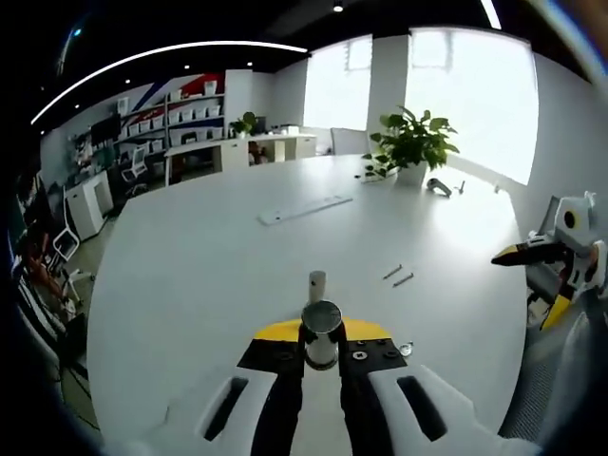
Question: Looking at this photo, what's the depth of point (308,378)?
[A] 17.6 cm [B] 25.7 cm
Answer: [A]

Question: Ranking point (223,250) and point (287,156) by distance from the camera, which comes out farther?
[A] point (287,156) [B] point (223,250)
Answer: [A]

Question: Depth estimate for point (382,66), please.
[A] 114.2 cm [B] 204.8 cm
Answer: [B]

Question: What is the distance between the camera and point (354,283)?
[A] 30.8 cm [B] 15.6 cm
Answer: [A]

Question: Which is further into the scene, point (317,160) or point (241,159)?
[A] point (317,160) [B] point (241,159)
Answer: [B]

